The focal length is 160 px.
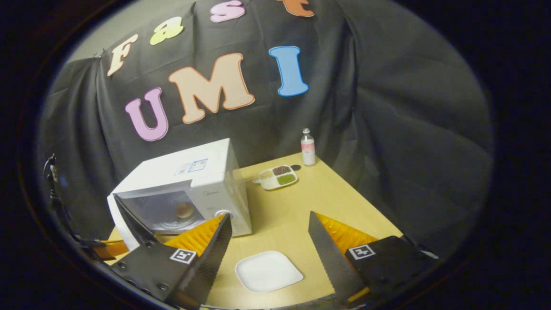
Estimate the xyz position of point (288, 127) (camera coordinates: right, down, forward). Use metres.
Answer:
(0.071, -0.160, 0.778)

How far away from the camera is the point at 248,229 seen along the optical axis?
1.192 ft

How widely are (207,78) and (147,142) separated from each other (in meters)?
0.527

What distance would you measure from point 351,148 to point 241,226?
2.653 ft

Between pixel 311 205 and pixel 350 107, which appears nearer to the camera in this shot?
pixel 311 205

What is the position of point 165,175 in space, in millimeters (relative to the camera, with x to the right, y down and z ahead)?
(-296, 63, 330)

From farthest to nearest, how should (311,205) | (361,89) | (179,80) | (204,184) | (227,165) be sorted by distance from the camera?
1. (361,89)
2. (179,80)
3. (311,205)
4. (227,165)
5. (204,184)

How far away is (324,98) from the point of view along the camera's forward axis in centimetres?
72.2

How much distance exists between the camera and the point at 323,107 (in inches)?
29.60

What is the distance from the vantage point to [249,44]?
535 millimetres

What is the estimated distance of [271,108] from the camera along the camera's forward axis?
0.712 m

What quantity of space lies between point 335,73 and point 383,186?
0.781 meters

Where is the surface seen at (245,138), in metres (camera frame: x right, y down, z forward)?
(-0.151, -0.095, 0.750)

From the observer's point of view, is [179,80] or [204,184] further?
[179,80]

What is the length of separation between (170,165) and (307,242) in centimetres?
47.5

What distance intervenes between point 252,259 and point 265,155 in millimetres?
602

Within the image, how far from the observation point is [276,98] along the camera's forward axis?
694mm

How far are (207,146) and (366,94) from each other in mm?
836

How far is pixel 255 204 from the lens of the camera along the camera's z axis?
52.3 centimetres

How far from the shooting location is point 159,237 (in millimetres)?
351

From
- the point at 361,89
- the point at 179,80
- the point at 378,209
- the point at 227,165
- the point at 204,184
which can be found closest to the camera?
the point at 204,184

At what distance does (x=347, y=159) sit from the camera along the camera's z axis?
0.900 metres

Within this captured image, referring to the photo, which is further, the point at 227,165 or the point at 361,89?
the point at 361,89
